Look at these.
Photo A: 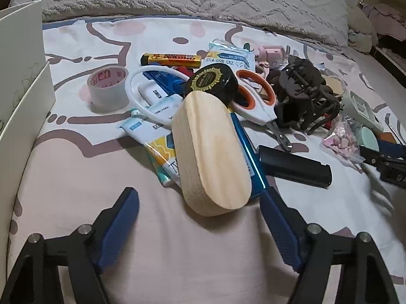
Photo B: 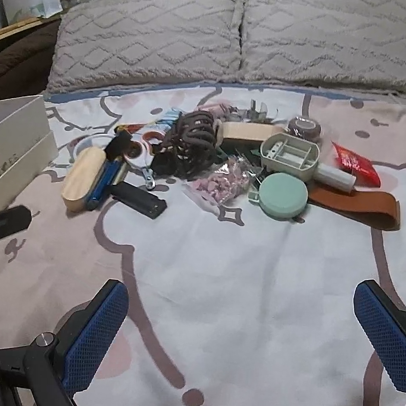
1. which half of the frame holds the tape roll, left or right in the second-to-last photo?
left
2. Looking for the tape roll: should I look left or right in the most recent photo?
right
